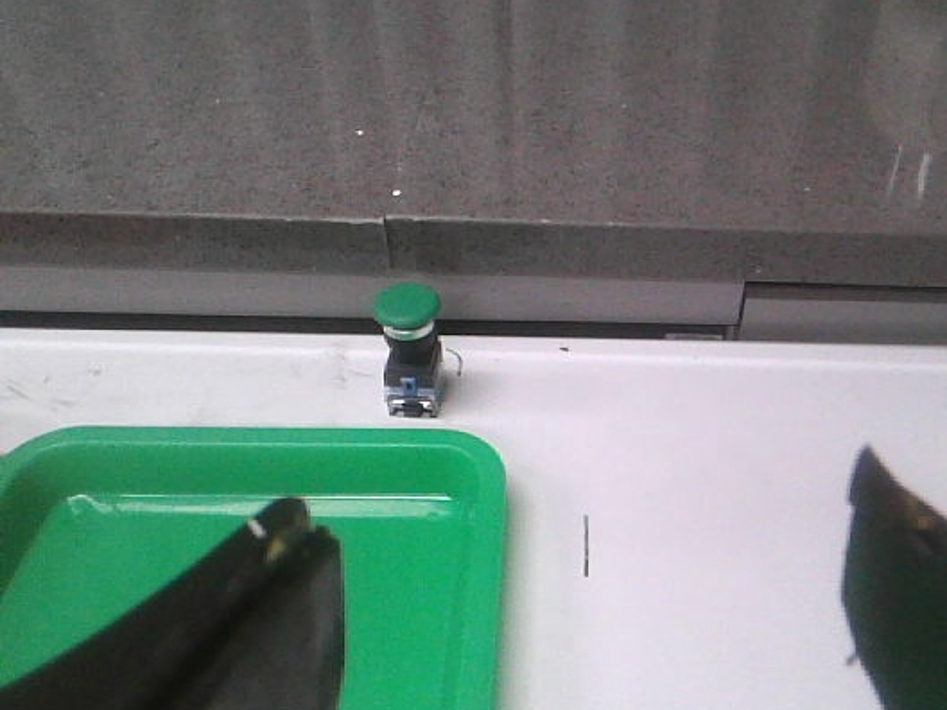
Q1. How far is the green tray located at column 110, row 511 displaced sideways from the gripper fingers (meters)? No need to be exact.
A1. 0.25 left

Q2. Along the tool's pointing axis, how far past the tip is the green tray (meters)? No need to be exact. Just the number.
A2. 0.30

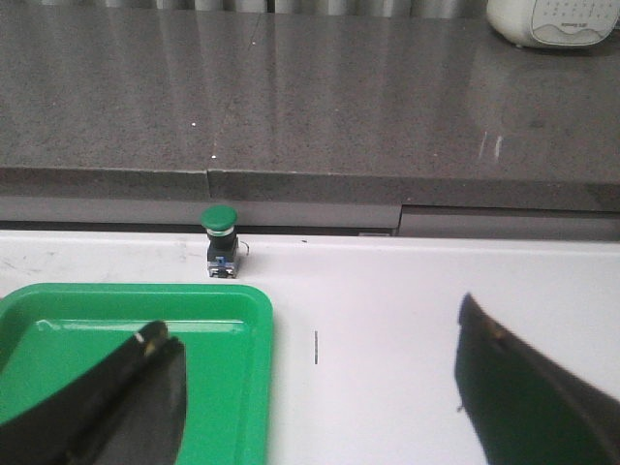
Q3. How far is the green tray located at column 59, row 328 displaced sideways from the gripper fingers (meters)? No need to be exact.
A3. 0.25 left

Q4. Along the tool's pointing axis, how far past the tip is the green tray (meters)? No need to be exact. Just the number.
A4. 0.30

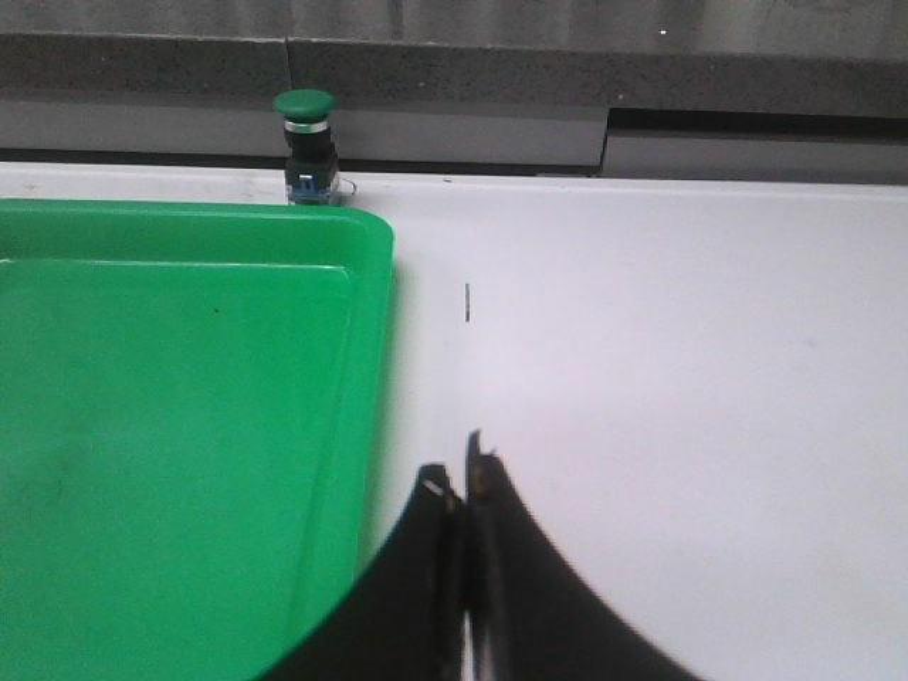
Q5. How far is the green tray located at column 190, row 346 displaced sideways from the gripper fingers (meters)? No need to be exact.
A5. 0.14 left

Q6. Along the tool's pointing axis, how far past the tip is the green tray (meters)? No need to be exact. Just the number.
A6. 0.23

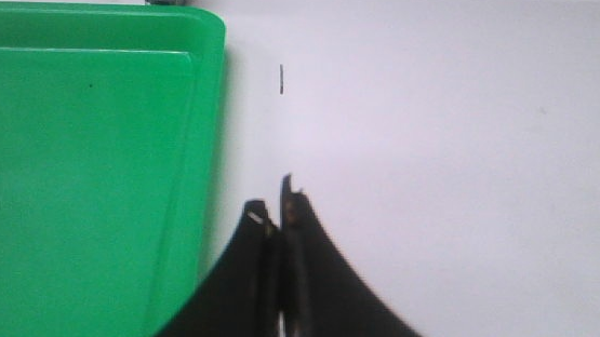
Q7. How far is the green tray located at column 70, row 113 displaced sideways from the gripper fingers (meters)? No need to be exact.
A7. 0.13 left

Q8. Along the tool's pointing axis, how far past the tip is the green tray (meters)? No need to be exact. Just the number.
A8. 0.23

